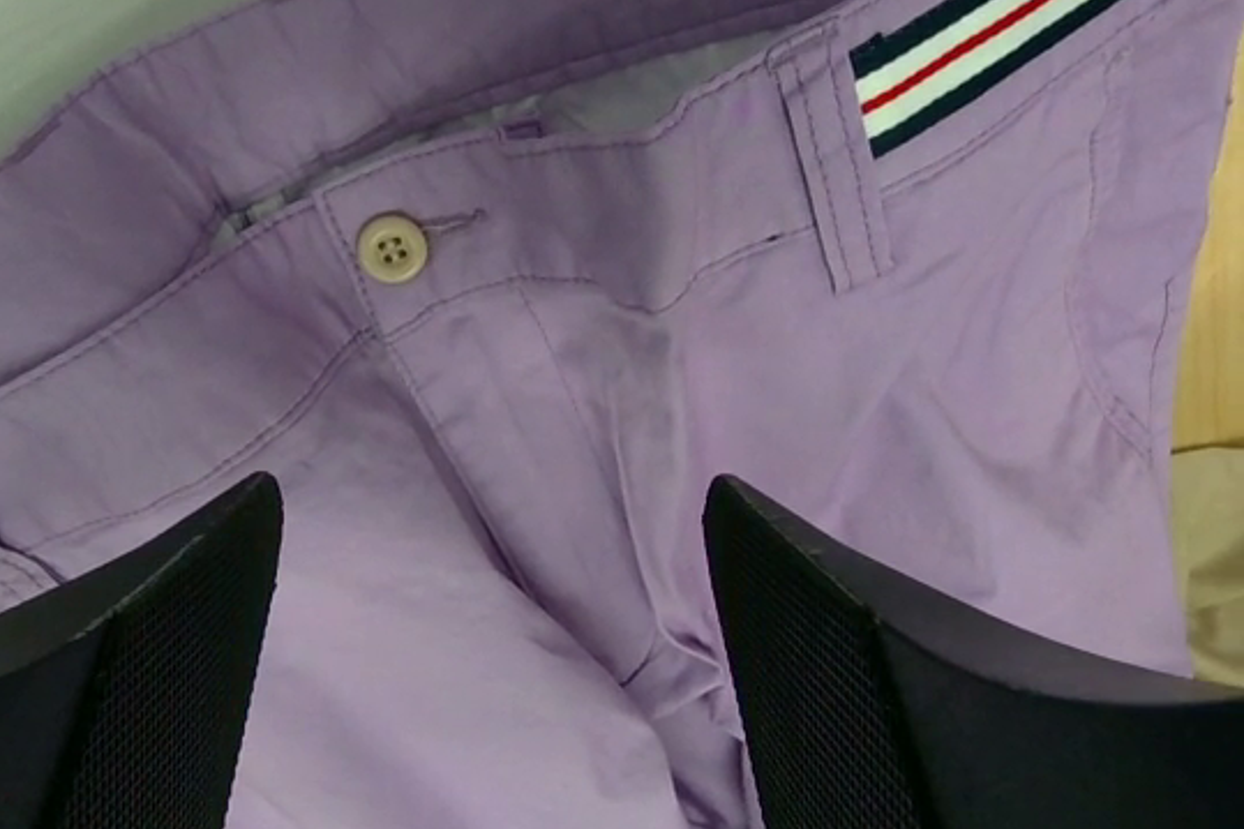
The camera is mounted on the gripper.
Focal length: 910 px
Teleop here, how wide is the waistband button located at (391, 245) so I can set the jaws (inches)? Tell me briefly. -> Measured across, the waistband button located at (391, 245) comes to 0.6 in.
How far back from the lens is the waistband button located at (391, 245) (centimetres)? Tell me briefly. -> The distance between the lens and the waistband button located at (391, 245) is 19.5 cm.
